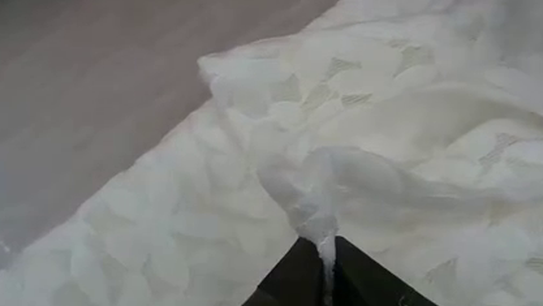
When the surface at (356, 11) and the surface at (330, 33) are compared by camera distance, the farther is the surface at (356, 11).
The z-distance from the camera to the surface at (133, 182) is 154 mm.
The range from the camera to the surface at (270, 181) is 146 mm.
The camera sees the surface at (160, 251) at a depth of 140 mm.
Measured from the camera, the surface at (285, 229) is 143 mm away.
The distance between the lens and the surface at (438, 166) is 145 mm.
